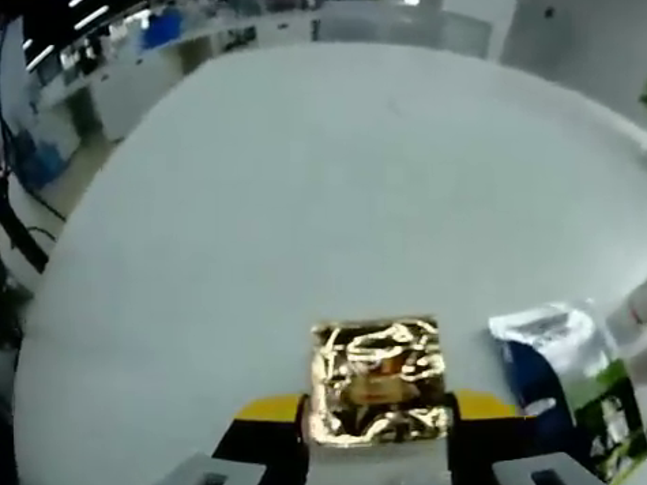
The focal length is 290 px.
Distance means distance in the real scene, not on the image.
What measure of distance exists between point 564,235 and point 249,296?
285 millimetres

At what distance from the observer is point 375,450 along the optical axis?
0.391ft

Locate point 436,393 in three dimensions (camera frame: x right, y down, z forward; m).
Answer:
(0.050, 0.068, 0.111)

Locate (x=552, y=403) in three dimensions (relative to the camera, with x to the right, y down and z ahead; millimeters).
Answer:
(137, 97, 114)

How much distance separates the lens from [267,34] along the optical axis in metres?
1.640

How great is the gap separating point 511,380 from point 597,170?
1.385 feet

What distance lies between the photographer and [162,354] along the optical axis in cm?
15.9

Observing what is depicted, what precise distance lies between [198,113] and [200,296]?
0.345m

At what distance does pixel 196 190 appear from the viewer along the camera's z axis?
26.5 centimetres

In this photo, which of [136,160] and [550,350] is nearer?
[550,350]

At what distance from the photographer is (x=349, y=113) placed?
0.356 meters

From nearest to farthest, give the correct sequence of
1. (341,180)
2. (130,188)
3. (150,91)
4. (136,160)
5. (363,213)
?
(363,213) → (341,180) → (130,188) → (136,160) → (150,91)

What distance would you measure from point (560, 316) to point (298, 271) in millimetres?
197

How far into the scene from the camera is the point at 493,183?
25.8 centimetres

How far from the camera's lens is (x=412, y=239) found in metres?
0.211

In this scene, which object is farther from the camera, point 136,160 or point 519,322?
point 136,160

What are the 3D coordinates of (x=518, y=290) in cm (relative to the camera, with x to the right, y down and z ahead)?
(14.1, 3.3, 17.5)

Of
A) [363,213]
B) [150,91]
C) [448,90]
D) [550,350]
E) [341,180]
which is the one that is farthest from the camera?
[150,91]

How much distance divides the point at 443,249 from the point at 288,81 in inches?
17.00

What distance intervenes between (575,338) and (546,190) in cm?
18.9

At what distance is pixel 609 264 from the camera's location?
18.2 cm

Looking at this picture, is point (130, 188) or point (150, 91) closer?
point (130, 188)

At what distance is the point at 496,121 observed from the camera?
365 millimetres
